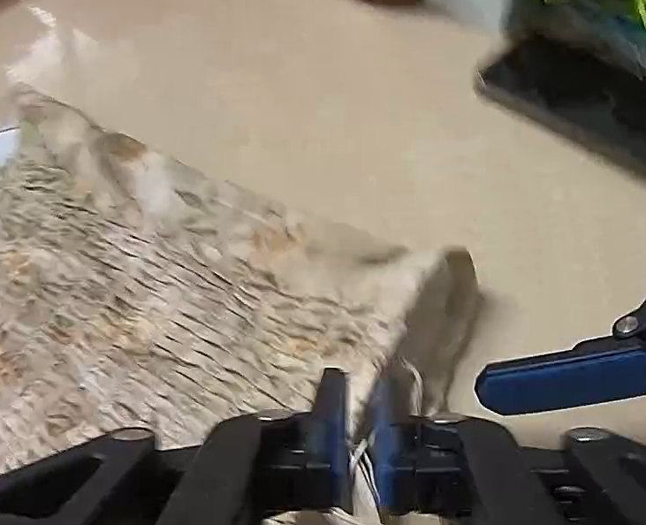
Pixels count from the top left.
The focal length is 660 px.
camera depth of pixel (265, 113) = 12.4 in
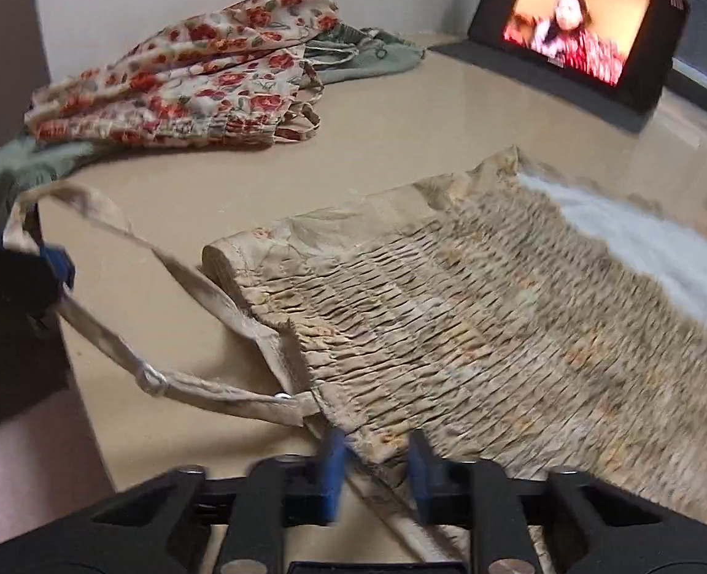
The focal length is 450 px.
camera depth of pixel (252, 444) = 6.6 in
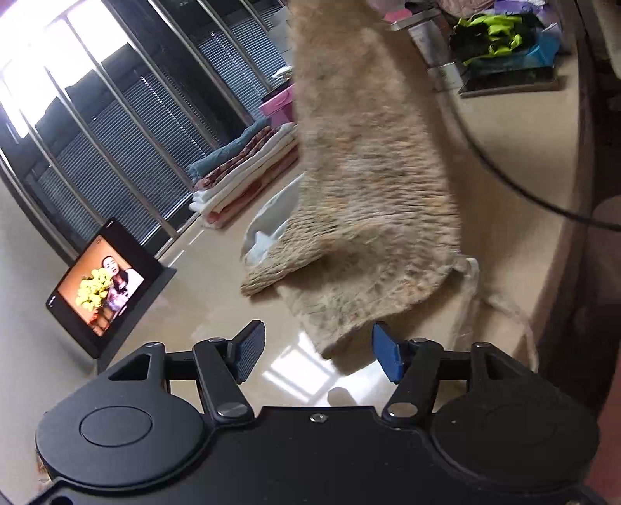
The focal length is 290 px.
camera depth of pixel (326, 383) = 6.5 in
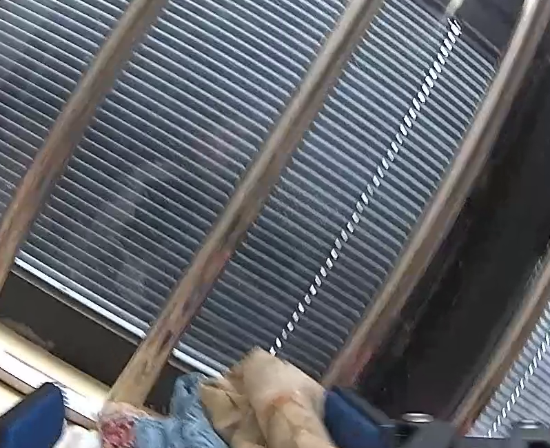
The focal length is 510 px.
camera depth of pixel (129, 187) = 17.3 in
